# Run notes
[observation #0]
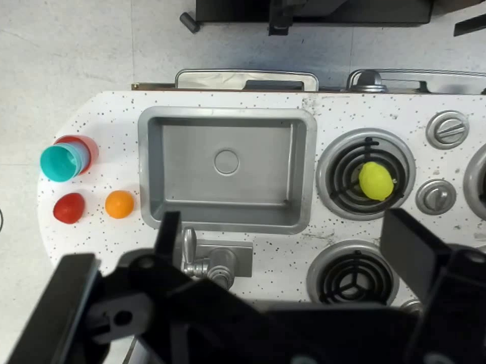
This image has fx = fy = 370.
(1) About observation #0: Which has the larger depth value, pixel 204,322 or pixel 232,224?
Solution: pixel 232,224
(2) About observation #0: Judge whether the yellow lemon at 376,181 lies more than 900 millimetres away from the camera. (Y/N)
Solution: N
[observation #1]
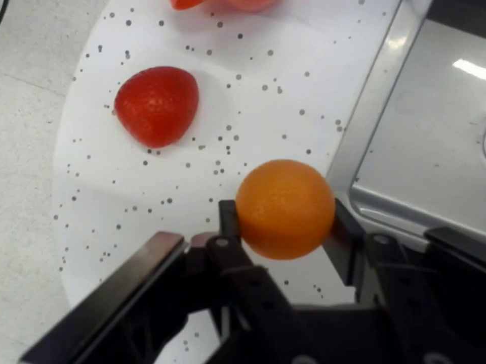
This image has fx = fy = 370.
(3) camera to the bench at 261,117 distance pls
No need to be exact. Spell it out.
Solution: two hundred seventeen millimetres
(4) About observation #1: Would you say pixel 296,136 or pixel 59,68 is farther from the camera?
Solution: pixel 59,68
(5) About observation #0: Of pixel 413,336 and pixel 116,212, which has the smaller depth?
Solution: pixel 413,336
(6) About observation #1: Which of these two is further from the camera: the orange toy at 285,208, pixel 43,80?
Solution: pixel 43,80
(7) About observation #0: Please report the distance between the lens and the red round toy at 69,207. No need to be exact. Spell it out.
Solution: five hundred twenty-seven millimetres
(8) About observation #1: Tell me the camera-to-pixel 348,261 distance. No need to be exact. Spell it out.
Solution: one hundred forty millimetres
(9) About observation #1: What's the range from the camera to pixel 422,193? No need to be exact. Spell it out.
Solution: two hundred eighty-four millimetres
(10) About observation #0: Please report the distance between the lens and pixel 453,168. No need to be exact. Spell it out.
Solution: five hundred thirty-three millimetres
